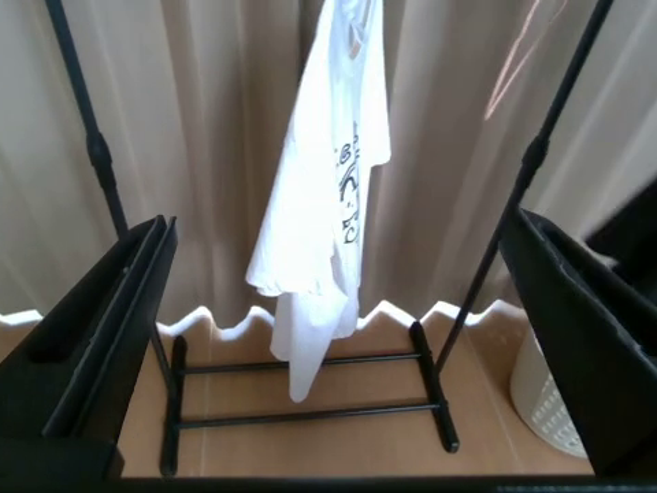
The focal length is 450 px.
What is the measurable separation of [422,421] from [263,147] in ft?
2.938

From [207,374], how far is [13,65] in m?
0.957

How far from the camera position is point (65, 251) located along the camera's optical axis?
1.180 meters

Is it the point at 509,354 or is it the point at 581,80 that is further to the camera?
the point at 509,354

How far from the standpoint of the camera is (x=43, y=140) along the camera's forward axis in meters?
0.938

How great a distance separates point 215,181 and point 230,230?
0.176 m

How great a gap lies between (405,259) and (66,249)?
38.11 inches

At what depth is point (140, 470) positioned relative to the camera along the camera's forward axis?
3.755ft

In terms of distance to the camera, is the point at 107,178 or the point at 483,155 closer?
the point at 107,178

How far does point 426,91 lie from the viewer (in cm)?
97.7

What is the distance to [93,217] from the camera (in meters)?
1.110

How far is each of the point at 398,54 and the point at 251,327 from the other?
3.242 ft

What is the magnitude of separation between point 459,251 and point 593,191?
380 mm

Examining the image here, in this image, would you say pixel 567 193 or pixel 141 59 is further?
pixel 567 193

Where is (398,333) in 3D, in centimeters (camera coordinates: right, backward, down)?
(23.3, -153.3, 29.2)

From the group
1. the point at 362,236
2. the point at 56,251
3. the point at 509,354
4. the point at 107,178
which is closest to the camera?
the point at 107,178

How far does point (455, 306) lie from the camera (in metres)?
1.591

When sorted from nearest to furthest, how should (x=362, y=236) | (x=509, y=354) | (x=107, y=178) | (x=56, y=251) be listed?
1. (x=107, y=178)
2. (x=362, y=236)
3. (x=56, y=251)
4. (x=509, y=354)

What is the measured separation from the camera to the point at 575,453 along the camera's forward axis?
1.252 meters

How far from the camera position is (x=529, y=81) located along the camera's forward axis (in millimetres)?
1003

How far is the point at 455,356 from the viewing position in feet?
4.869

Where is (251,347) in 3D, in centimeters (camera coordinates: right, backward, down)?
(-25.5, -145.1, 32.6)

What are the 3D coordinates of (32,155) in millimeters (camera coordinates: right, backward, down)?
(-661, -959, -203)
